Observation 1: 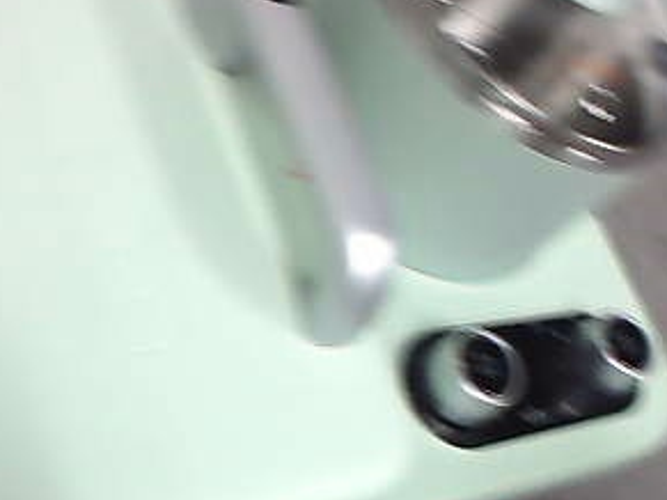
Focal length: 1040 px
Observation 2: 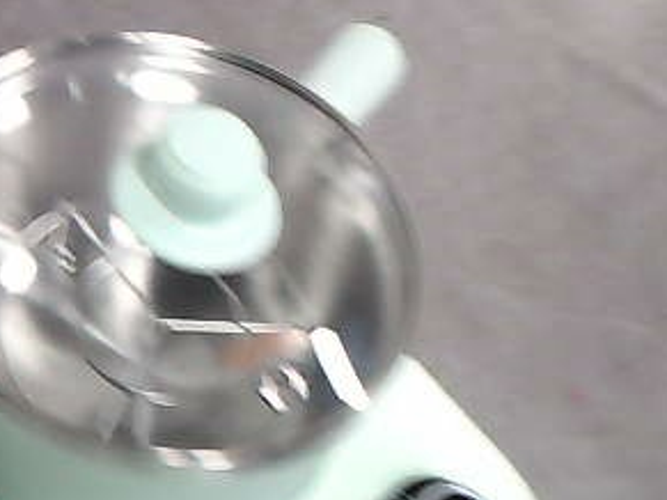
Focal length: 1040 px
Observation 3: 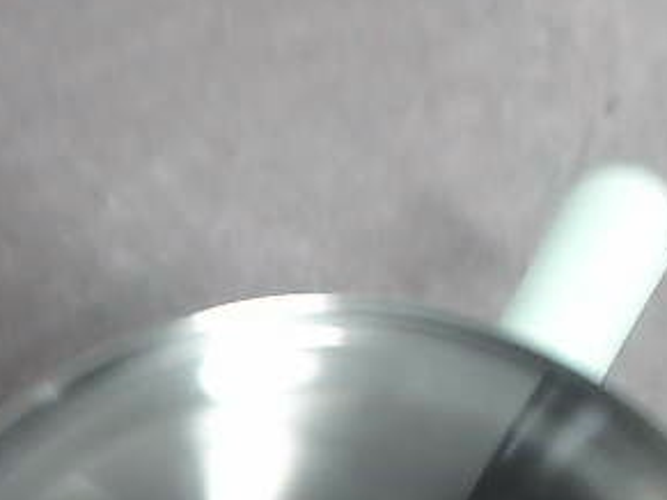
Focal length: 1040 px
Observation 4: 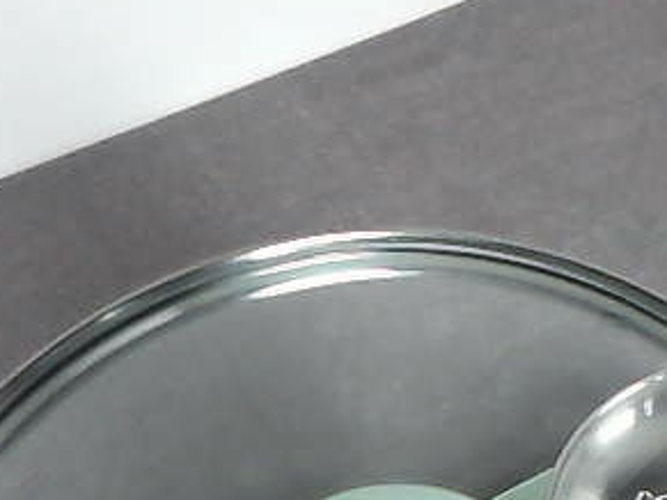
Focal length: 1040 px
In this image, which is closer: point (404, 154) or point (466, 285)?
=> Point (466, 285).
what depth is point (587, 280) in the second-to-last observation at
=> 9.9 in.
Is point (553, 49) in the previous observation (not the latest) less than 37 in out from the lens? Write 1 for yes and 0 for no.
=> 1
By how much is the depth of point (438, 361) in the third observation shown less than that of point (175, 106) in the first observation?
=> 6.0 in.
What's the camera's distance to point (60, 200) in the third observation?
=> 15.7 in.
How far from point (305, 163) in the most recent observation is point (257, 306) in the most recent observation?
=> 16.5 in.
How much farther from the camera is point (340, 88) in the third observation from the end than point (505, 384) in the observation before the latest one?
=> 9.0 in.
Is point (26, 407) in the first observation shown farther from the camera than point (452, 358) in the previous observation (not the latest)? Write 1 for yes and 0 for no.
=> 1
